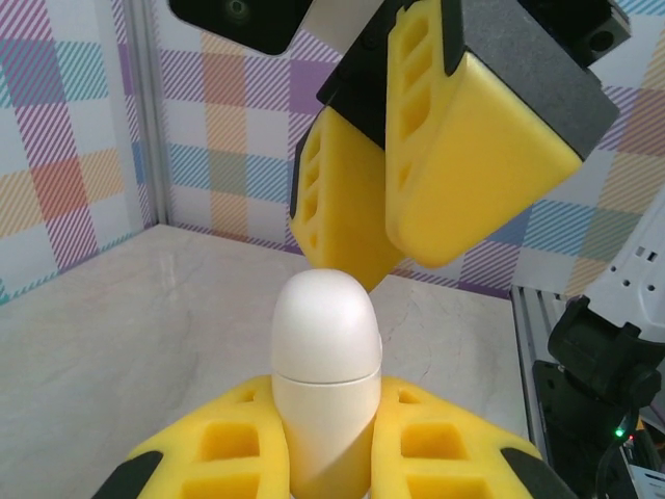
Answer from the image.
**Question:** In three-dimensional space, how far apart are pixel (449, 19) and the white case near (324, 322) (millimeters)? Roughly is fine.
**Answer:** roughly 64 mm

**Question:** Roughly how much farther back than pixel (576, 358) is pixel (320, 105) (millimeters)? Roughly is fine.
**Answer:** roughly 330 mm

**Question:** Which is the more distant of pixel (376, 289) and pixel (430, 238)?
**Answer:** pixel (376, 289)

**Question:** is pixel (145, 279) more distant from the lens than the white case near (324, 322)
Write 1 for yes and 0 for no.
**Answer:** 1

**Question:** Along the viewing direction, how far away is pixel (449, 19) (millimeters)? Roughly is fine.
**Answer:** roughly 81 mm

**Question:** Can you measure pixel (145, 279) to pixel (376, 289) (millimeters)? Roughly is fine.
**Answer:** roughly 380 mm

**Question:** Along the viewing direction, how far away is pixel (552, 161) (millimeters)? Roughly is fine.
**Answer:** roughly 77 mm

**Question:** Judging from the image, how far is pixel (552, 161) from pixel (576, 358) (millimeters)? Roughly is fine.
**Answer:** roughly 383 mm

